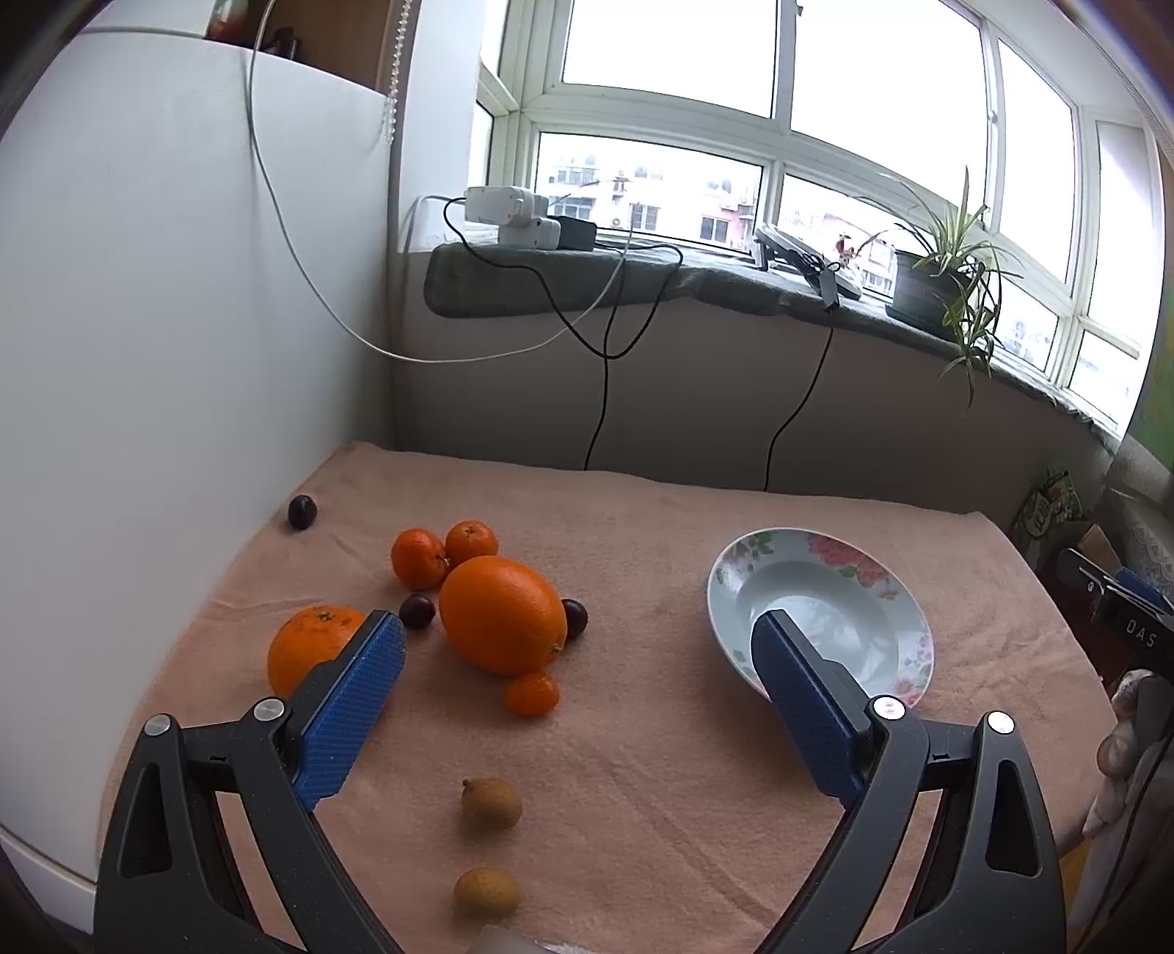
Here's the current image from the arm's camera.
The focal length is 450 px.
Q: Is the width of the large orange near (503, 617) greater than 1.8 inches?
(A) No
(B) Yes
A: (B)
Q: When the plate near (850, 604) is moved to the large orange near (503, 617), does it go right or left in the photo?
(A) left
(B) right
A: (A)
Q: If the pink cloth near (674, 823) were pushed to the plate near (850, 604), would it move closer to the viewer or farther from the viewer?
(A) closer
(B) farther
A: (B)
Q: Is the plate near (850, 604) located up or down from the pink cloth near (674, 823), as seen in the picture?
(A) up
(B) down
A: (A)
Q: Which vertical direction in the frame gets the pink cloth near (674, 823) over to the large orange near (503, 617)?
(A) up
(B) down
A: (A)
